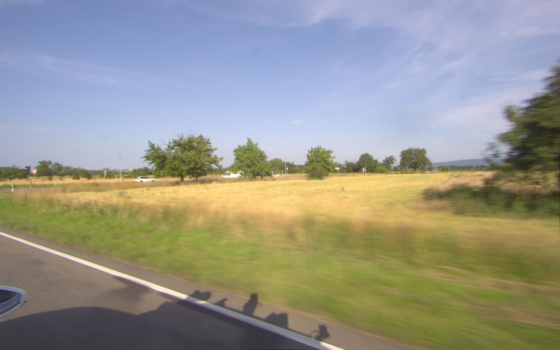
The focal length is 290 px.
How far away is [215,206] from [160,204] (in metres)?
2.61

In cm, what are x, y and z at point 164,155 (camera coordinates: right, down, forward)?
(-1566, -327, 3880)

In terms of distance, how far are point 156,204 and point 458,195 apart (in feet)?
38.4

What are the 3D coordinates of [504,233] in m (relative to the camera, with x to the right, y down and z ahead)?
(3.60, 0.82, 4.60)

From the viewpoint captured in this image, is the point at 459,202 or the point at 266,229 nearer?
the point at 266,229

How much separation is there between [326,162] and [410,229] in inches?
2897

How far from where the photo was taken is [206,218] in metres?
8.28

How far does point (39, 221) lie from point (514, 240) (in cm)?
1270

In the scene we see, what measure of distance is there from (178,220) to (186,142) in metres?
31.6

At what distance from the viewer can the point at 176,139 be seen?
37.6 m

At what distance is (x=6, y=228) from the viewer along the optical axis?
8.78 meters

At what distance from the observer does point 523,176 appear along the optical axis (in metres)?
9.63

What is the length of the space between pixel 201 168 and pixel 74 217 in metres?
32.6

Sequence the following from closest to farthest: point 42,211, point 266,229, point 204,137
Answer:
point 266,229 → point 42,211 → point 204,137

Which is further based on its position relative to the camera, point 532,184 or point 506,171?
point 532,184

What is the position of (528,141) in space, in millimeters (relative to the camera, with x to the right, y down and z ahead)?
(6939, -1041, 8024)

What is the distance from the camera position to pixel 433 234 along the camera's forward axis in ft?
16.6

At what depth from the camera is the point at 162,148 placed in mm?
39103

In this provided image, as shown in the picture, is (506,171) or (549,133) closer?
(549,133)

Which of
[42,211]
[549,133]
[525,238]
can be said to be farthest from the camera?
[42,211]

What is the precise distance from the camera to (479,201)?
1030 cm

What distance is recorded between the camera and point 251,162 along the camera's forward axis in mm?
51116

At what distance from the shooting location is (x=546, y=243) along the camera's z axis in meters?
4.35
